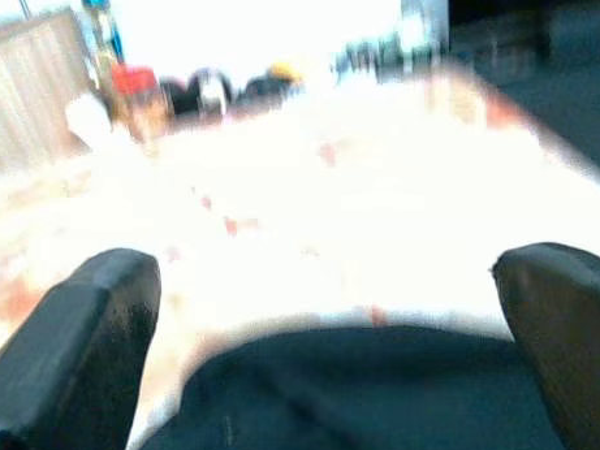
Prompt: Find the depth of the spot at pixel (535,217).
1) 0.583 m
2) 1.446 m
3) 0.918 m
4) 0.370 m
Response: 4

Prompt: What distance is there between the spot at pixel (449,221) and the spot at pixel (535,217)?
1) 0.038 m
2) 0.080 m
3) 0.027 m
4) 0.055 m
Response: 4

Prompt: distance camera the spot at pixel (223,264)
1) 0.203 m
2) 0.388 m
3) 0.106 m
4) 0.056 m
Response: 2

Prompt: From the camera, how far is the spot at pixel (449,221)?
1) 0.382 m
2) 0.221 m
Response: 1

Prompt: how far between the spot at pixel (223,264) and the spot at pixel (22,278)
1) 0.291 m
2) 0.119 m
3) 0.186 m
4) 0.457 m
Response: 3

